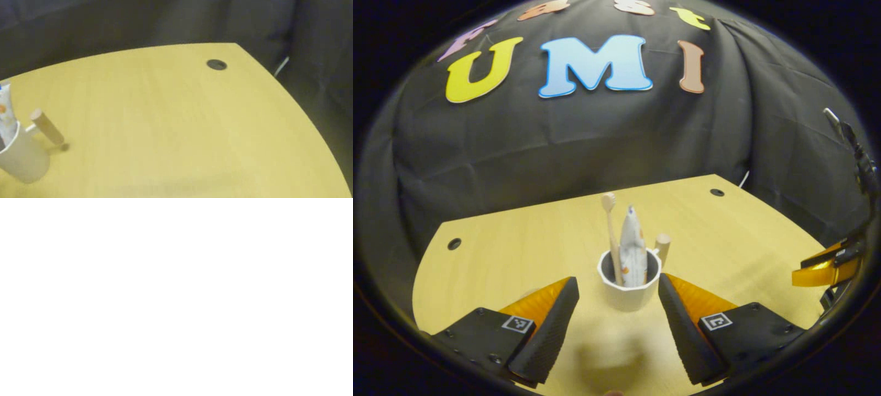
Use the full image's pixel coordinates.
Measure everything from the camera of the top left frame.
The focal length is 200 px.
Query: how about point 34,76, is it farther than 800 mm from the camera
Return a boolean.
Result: false
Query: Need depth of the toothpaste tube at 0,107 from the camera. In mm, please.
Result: about 194 mm
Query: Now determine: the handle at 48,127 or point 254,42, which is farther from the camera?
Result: point 254,42
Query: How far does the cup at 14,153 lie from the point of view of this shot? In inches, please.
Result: about 7.3 in
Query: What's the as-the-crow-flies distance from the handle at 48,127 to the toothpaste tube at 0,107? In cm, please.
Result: about 8.2 cm
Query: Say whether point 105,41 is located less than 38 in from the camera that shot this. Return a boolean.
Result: true
